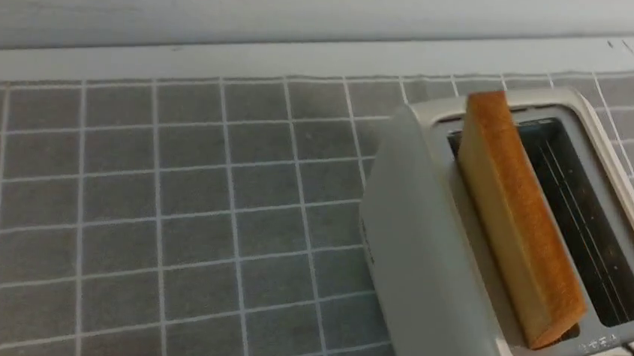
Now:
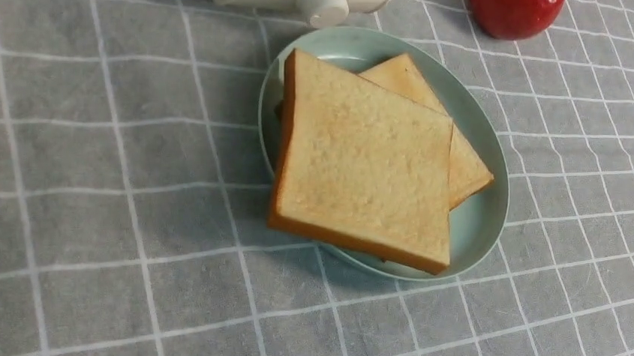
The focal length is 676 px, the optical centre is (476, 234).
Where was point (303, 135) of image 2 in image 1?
out of view
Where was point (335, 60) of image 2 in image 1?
out of view
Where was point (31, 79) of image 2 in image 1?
out of view
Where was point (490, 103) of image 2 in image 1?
out of view
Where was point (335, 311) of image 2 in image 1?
out of view
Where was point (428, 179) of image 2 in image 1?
out of view
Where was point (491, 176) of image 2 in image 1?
out of view
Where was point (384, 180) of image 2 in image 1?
out of view
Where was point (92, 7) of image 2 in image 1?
out of view
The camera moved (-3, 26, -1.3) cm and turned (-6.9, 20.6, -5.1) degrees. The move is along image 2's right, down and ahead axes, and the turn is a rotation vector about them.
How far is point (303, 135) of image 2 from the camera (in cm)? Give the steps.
Match in image 1: out of view, so can't triangulate
Depth by eye ≈ 38.8 cm
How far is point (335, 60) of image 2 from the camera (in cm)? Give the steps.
Match in image 1: out of view, so can't triangulate
Depth by eye ≈ 46.5 cm
